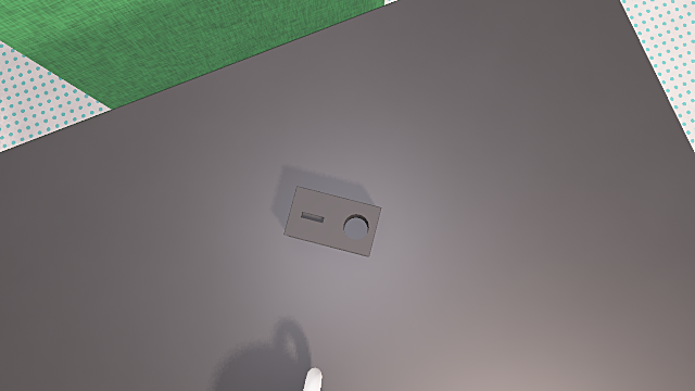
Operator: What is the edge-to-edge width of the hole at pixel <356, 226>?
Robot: 0.019 metres
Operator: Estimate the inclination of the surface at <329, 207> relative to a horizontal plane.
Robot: 0°
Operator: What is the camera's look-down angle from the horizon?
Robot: 83°
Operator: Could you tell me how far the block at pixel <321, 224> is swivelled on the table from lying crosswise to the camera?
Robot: 14°
